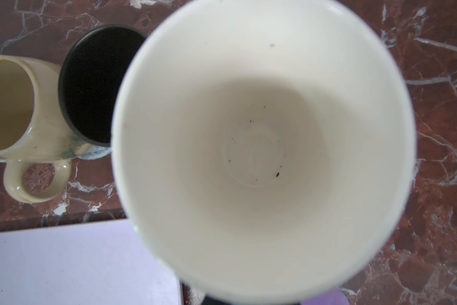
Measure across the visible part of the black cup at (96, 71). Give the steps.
Actual span ≈ 8.3 cm
Edge pixels: (76, 133), (112, 24)
Span in pixels = sqrt((112 - 76)^2 + (133 - 24)^2) = 115 px
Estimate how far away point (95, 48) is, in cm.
15.7
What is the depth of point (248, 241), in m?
0.070
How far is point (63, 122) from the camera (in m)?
0.182
